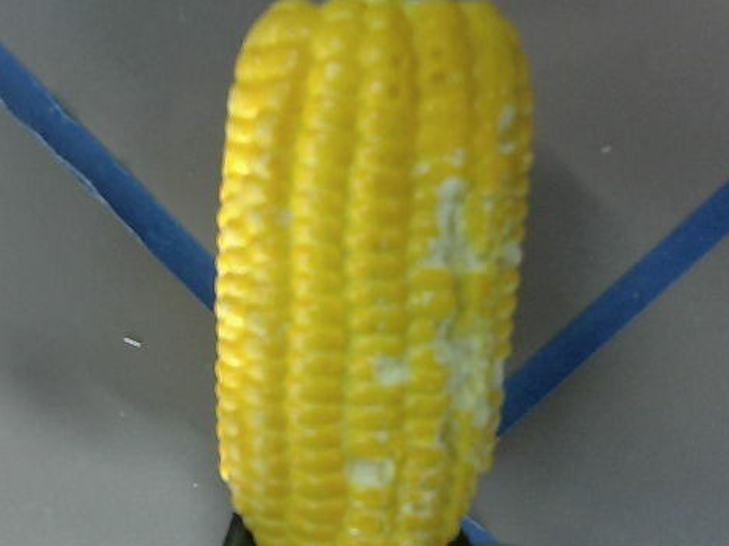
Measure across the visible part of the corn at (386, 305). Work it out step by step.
Actual size ≈ 4.6 cm
Edges: (218, 291), (511, 317)
Size in the image = √((511 - 218)² + (317 - 291)²) = 294 px
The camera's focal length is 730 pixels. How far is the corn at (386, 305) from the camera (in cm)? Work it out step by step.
Distance from the camera = focal length × actual size / size in the image = 730 × 4.6 / 294 = 11.4 cm
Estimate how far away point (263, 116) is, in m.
0.109
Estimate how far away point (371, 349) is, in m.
0.108
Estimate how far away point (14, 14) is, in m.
0.171
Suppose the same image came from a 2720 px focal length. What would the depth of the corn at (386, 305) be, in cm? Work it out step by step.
Distance from the camera = focal length × actual size / size in the image = 2720 × 4.6 / 294 = 42.6 cm
